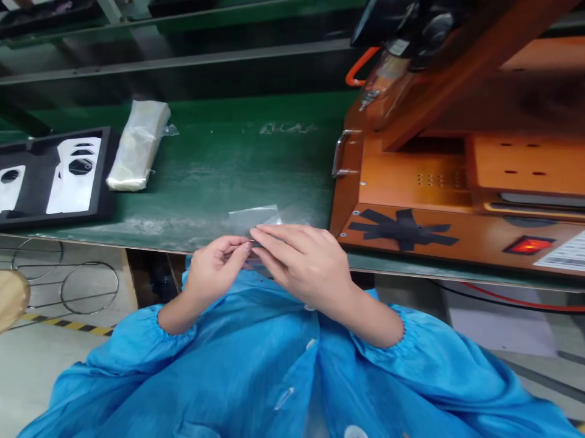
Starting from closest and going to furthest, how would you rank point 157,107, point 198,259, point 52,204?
point 198,259 → point 52,204 → point 157,107

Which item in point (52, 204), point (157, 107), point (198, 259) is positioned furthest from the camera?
point (157, 107)

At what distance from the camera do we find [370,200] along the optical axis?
0.278 m

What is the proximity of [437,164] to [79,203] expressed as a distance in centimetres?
56.7

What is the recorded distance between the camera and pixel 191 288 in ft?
0.721

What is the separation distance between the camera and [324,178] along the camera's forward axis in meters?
0.403

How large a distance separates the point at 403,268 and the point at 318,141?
332 mm

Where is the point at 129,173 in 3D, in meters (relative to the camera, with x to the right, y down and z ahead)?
(-0.307, -0.120, 0.302)

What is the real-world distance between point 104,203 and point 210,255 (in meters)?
0.317

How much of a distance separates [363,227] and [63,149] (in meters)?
0.610

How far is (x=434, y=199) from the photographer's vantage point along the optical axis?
11.46 inches

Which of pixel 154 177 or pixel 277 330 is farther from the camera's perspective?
pixel 154 177

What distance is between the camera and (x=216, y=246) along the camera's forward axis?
0.782 ft

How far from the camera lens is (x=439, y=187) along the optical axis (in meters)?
0.298

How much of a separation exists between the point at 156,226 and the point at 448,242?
17.16 inches

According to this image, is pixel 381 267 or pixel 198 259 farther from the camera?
pixel 381 267

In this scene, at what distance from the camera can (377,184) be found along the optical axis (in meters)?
0.288

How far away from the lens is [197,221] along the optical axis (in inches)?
13.13

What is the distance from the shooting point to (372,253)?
39.3 centimetres

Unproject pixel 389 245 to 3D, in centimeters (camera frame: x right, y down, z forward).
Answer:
(12.1, 4.8, 32.0)

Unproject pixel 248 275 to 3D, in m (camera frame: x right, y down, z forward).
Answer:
(-0.099, 0.170, 0.432)

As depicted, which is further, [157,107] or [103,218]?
[157,107]

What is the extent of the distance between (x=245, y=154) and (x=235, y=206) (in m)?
0.153
